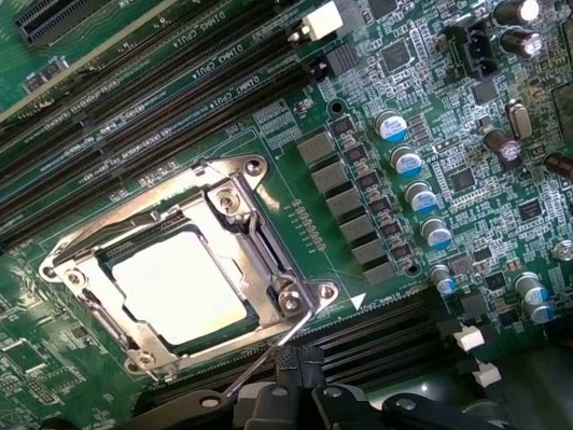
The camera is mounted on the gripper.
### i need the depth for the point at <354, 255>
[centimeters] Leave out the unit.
15

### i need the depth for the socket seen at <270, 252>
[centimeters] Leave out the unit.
15

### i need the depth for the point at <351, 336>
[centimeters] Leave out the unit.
17

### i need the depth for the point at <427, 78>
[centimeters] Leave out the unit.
13

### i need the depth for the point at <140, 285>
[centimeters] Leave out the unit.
16

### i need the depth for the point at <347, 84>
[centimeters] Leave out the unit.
13

